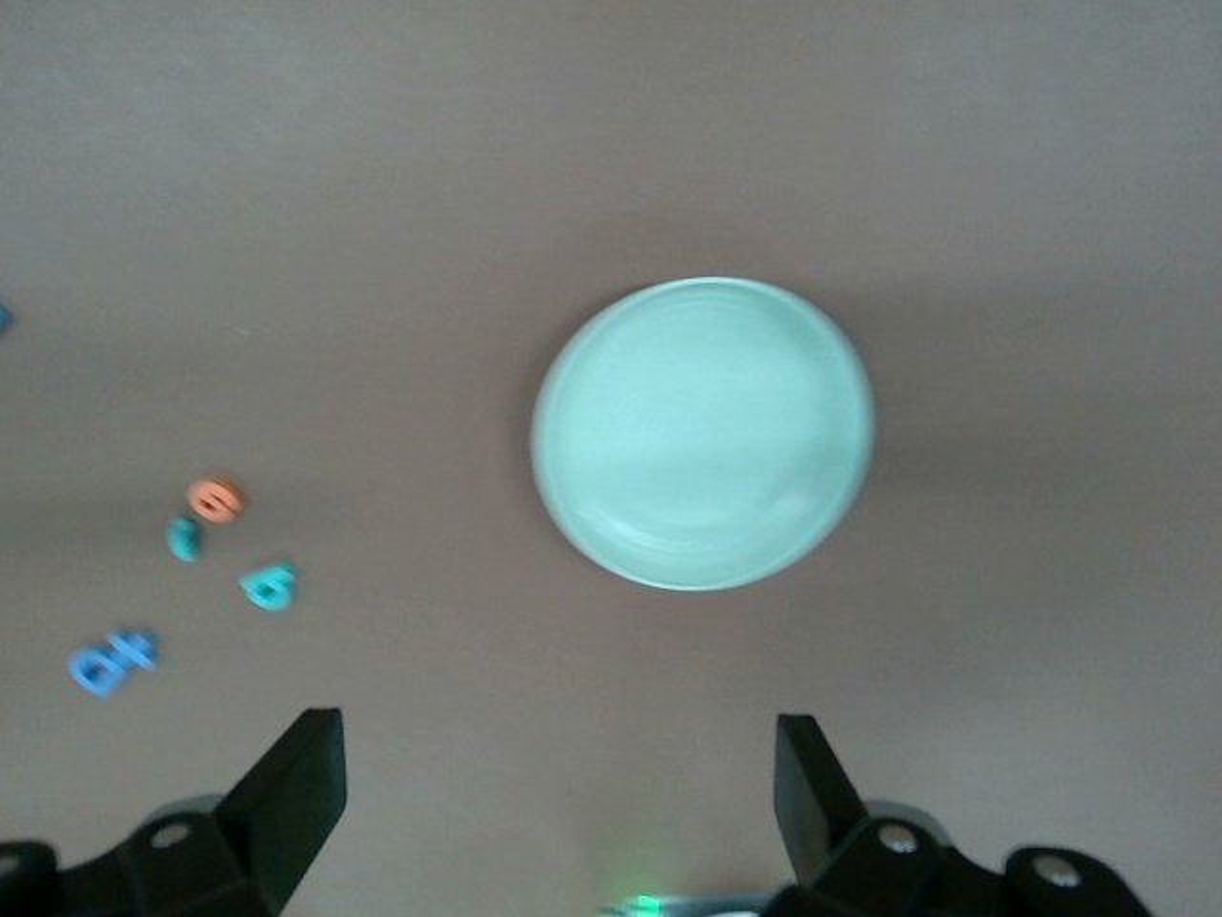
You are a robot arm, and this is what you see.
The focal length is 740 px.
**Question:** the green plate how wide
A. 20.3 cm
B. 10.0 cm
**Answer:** A

